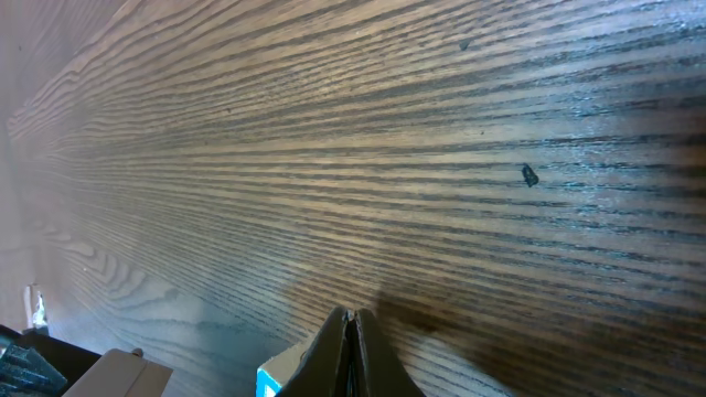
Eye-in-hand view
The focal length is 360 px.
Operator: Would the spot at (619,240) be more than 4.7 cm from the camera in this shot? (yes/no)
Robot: Yes
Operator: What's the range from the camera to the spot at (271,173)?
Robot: ~13.2 cm
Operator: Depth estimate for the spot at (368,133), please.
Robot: ~10.0 cm
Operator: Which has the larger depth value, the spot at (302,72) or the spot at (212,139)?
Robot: The spot at (212,139)
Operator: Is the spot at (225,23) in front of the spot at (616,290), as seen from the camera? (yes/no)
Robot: No
